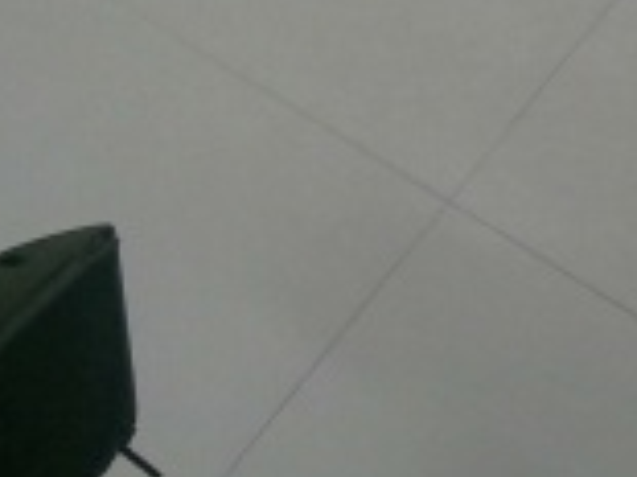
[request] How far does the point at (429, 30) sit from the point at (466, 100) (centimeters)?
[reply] About 2.5 centimeters.
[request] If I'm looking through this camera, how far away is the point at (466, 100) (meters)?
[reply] About 0.220 meters.
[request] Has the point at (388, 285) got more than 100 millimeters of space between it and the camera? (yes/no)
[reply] Yes.
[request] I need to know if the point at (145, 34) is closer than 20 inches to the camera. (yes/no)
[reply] Yes.
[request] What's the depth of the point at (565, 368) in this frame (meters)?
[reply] About 0.183 meters.
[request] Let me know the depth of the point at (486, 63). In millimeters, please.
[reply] About 223 millimeters.
